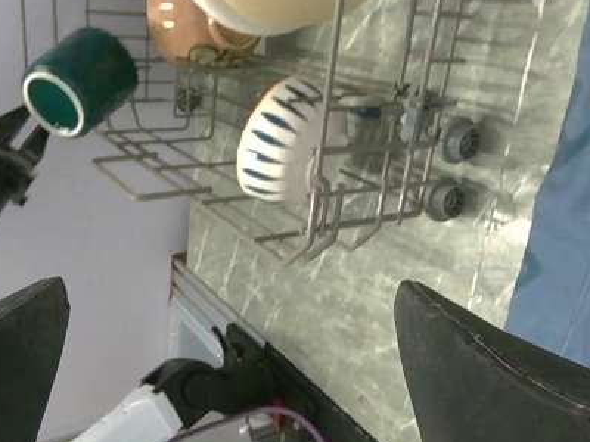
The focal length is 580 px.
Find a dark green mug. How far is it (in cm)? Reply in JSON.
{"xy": [84, 78], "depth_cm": 55.2}
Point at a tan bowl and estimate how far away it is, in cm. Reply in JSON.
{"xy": [183, 31], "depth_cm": 55.6}
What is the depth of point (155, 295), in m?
0.961
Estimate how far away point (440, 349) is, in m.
0.114
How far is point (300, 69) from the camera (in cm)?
61.9
